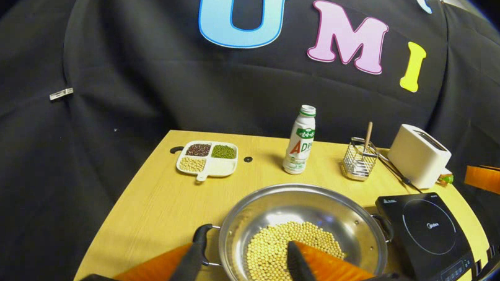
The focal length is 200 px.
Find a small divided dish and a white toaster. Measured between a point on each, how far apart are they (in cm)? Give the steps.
Small divided dish: at (202, 166), depth ≈ 49.9 cm
White toaster: at (409, 156), depth ≈ 48.8 cm
Offset across the image ≈ 65.7 cm
Depth offset = 49.9 − 48.8 = 1.1 cm
Straight-line distance = √(offset across the image² + depth offset²) = √(65.7² + 1.1²) = 65.7 cm
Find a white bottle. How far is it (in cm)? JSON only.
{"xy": [302, 134], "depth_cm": 45.2}
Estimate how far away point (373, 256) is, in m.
0.236
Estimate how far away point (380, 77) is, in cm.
62.9
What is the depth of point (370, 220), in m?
0.291
